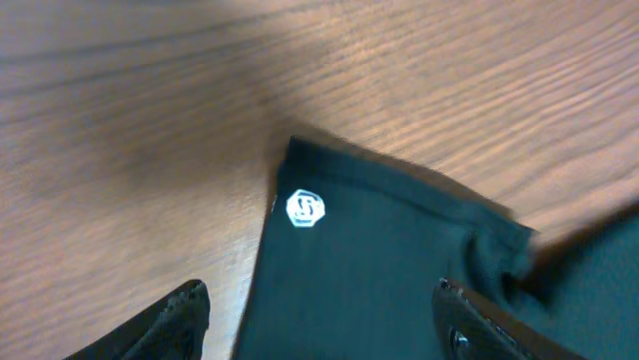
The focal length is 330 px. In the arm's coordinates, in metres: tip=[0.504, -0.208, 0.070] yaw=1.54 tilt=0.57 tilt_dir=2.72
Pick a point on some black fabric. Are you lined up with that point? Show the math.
Black fabric: at (349, 271)
Where the gripper would land: (284, 253)
Offset right in the picture ≈ 0.035 m
Offset up in the picture ≈ -0.011 m
Picture right, in the arm's axes = (cos(yaw), sin(yaw)) = (cos(1.54), sin(1.54)) = (0.031, 1.000)
Picture up, in the arm's axes = (-sin(yaw), cos(yaw)) = (-1.000, 0.031)
Move = offset right × picture right + offset up × picture up = 0.035 × (0.031, 1.000) + (-0.011) × (-1.000, 0.031) = (0.012, 0.035) m
Target = tip + move = (0.504, -0.208) + (0.012, 0.035) = (0.516, -0.173) m
Distance to move = √(0.012² + 0.035²) = 0.037 m
Lined up (within 0.02 m)? 0.037 ≥ 0.02, so no
